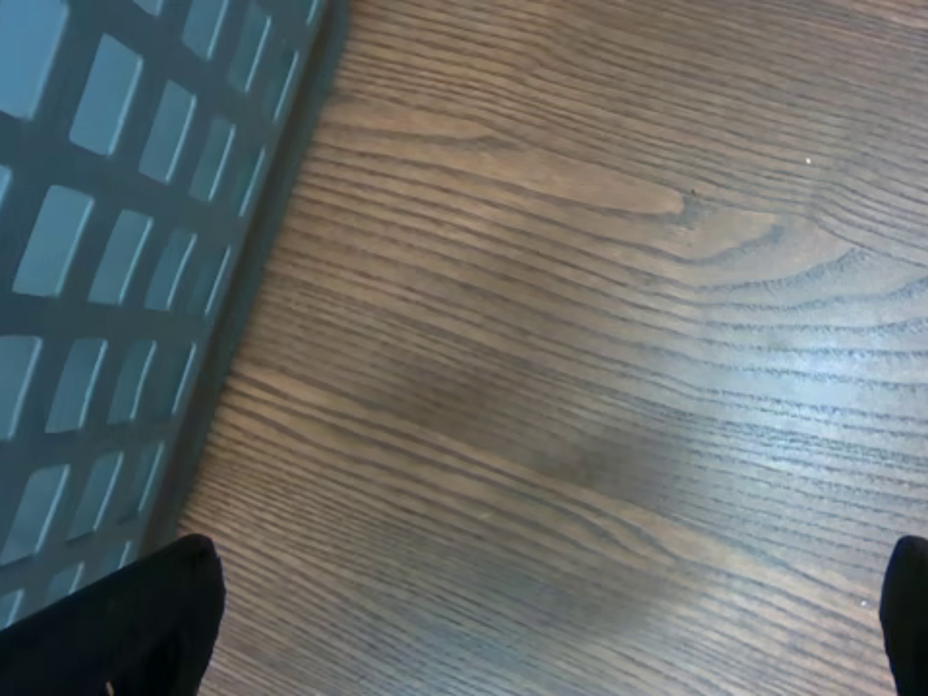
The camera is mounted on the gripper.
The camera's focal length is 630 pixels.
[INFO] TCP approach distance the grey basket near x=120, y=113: 0.090 m.
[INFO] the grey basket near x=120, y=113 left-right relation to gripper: Left.
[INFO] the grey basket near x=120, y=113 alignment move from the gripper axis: 0.102 m left, then 0.057 m up.
